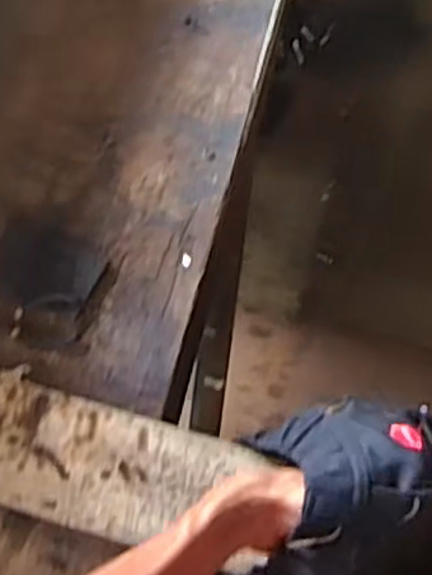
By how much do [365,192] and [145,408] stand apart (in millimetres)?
930

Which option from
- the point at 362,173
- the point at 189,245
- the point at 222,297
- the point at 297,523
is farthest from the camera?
the point at 362,173

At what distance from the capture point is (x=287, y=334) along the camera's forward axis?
5.302 feet

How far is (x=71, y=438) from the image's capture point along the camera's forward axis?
28.75 inches

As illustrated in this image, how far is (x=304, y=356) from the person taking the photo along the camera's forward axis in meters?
1.605

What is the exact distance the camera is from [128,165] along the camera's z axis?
32.83 inches

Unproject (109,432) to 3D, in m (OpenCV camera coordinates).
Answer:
(-0.091, 0.121, 0.729)

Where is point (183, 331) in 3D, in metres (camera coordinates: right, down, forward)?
(-0.030, 0.039, 0.770)

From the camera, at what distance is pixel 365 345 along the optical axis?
1.590 meters

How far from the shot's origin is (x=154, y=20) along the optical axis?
2.924ft

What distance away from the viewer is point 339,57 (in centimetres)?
171.9

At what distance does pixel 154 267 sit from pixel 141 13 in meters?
0.314

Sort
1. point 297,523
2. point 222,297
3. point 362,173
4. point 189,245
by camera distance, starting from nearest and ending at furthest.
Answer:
point 297,523
point 189,245
point 222,297
point 362,173

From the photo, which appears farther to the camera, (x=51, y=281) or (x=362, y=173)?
(x=362, y=173)

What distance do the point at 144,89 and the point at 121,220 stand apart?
15.8cm

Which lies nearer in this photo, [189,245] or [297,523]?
[297,523]

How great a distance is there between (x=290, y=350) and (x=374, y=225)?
29.6 cm

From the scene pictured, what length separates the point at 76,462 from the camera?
725 mm

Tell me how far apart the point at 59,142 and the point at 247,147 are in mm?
210

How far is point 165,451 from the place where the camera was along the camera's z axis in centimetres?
71.8

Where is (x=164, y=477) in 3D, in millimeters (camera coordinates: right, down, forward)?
(-42, 156, 712)

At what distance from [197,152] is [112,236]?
123mm
